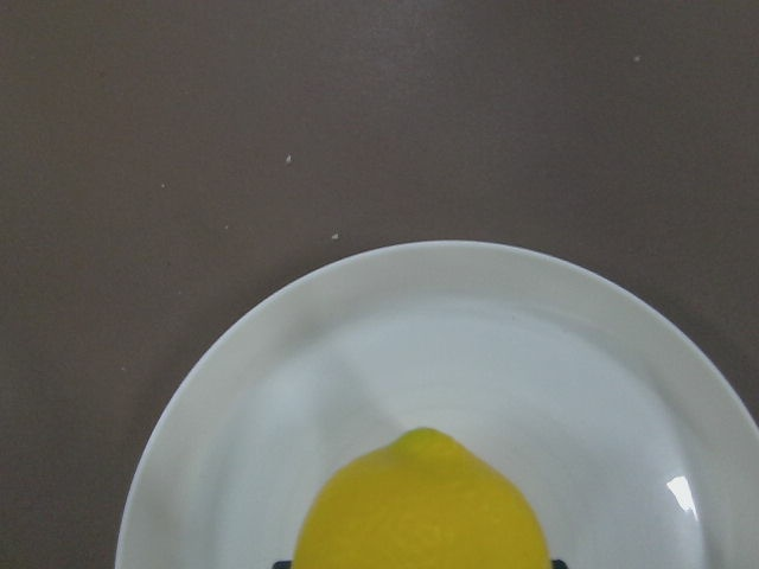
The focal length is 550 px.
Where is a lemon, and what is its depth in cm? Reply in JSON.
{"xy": [418, 504], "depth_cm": 13.4}
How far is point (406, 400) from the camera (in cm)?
16.9
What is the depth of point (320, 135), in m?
0.19
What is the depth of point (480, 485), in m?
0.15
